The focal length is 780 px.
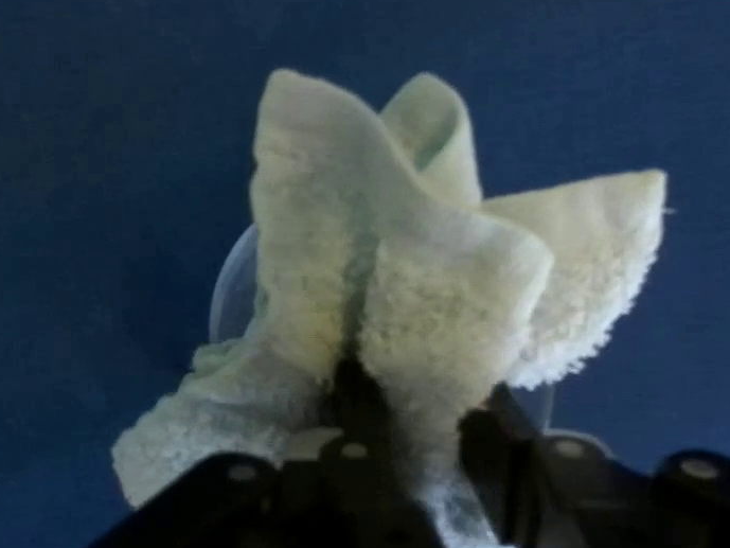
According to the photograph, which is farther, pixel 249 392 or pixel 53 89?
pixel 53 89

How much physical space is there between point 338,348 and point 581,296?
49mm

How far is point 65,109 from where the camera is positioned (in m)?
0.247

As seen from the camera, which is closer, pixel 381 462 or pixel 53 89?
pixel 381 462

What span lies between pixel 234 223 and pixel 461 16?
0.099 meters

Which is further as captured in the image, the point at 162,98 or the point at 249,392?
the point at 162,98

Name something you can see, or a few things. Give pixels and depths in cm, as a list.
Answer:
- towel (318,219): 15.2 cm

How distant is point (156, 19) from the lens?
9.67 inches

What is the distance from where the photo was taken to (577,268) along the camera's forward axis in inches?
6.17

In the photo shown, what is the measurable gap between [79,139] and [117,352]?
0.074 m

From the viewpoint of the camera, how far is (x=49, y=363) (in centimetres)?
26.2

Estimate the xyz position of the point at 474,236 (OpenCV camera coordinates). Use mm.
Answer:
(19, -7, 145)

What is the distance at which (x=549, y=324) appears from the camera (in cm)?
15.9

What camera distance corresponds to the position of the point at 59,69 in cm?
24.4

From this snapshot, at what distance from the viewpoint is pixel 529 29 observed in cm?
26.5

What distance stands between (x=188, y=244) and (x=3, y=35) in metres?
0.087

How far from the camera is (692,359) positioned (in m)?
0.298

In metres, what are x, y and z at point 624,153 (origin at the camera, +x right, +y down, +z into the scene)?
(0.087, -0.040, 0.278)
